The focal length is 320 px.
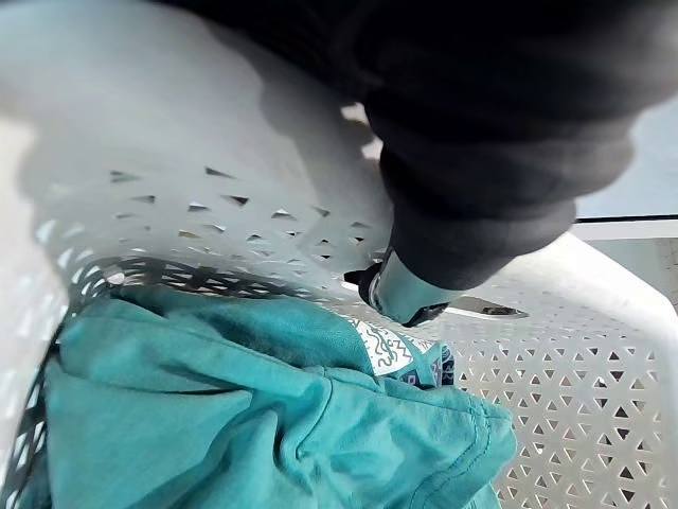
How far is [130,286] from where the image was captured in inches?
5.81

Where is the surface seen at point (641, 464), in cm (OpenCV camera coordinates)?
(19.0, 12.9, 20.1)

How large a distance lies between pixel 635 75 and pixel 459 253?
0.052m

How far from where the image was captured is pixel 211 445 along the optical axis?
0.407 feet

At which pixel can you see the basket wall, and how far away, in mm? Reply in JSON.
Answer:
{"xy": [594, 361], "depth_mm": 223}

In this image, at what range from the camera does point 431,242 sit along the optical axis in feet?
0.286

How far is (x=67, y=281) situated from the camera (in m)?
0.120

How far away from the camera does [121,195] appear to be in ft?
0.321

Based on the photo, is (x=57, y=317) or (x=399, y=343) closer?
(x=57, y=317)

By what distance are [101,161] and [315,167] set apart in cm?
5.6

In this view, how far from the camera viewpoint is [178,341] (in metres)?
0.129

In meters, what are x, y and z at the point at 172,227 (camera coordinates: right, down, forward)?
(-0.062, -0.013, 0.115)

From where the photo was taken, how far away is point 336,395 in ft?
0.493

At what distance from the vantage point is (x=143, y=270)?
147mm

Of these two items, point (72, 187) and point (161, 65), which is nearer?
point (161, 65)

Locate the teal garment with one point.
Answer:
[244,415]

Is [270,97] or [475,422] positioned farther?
[475,422]

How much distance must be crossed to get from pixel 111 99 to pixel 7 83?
19 millimetres

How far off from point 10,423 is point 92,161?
9.3 centimetres
